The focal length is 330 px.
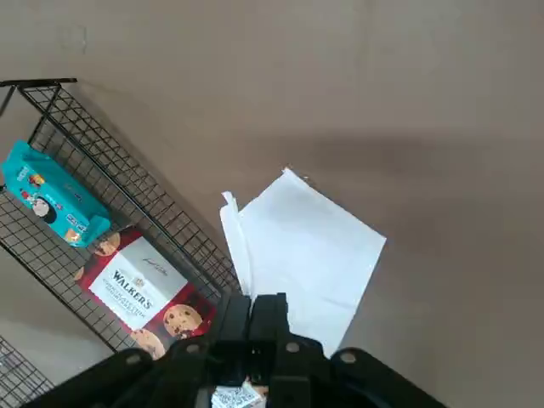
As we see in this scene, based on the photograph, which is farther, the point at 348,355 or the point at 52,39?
the point at 52,39

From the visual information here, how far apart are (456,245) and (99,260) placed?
0.352 meters

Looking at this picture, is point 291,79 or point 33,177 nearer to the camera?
point 291,79

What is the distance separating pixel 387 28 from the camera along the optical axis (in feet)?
0.804

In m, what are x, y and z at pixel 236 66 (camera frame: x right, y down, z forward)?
(-0.033, -0.122, 0.285)

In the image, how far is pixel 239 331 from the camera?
11.2cm

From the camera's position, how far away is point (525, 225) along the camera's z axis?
10.61 inches

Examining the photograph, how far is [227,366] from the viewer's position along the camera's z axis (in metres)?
0.110

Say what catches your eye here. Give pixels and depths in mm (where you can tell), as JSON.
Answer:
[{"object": "brown table", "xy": [408, 85], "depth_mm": 255}, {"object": "tissue", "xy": [308, 245]}]

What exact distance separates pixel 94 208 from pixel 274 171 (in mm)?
205

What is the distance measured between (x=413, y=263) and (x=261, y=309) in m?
0.225

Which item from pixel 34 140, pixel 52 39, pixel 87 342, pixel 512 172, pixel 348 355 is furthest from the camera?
pixel 87 342

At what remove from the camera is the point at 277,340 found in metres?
0.108

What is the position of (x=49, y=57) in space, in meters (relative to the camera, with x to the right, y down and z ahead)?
(-0.228, -0.152, 0.330)

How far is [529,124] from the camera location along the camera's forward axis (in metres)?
0.243

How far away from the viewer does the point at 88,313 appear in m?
0.412

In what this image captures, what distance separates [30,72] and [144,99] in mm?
136

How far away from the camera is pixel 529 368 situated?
0.316 metres
